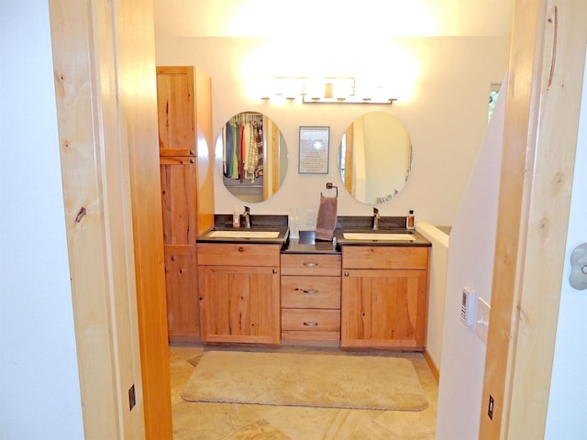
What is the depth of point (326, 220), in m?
3.27
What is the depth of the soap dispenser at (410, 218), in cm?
336.1
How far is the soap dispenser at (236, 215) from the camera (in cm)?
344.0
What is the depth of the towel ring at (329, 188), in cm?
339.0
